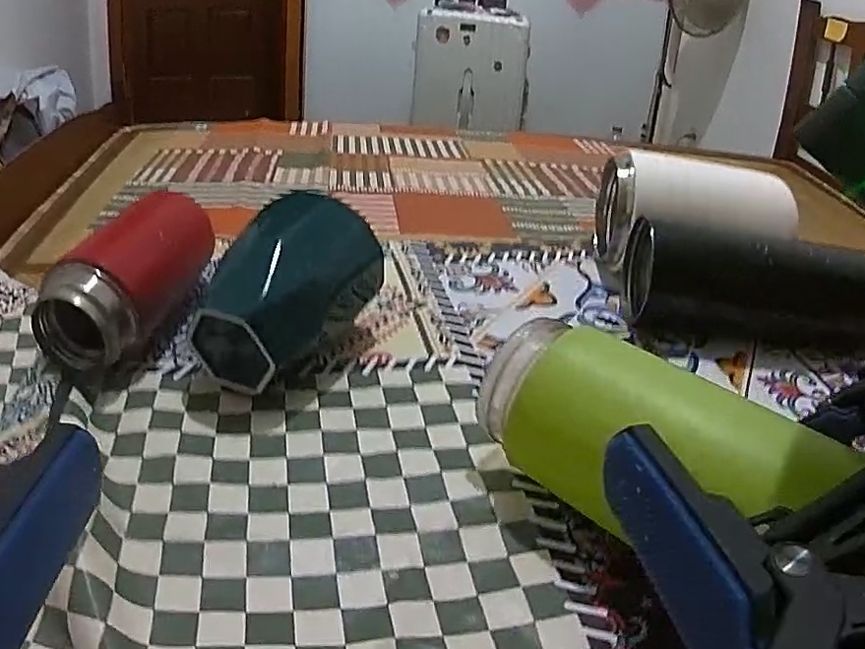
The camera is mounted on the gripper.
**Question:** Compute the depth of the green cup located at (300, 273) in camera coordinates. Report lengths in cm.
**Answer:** 25.7 centimetres from the camera.

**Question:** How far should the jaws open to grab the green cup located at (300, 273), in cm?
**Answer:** About 6.2 centimetres across.

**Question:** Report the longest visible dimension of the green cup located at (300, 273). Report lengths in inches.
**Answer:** Estimated 4.0 inches.

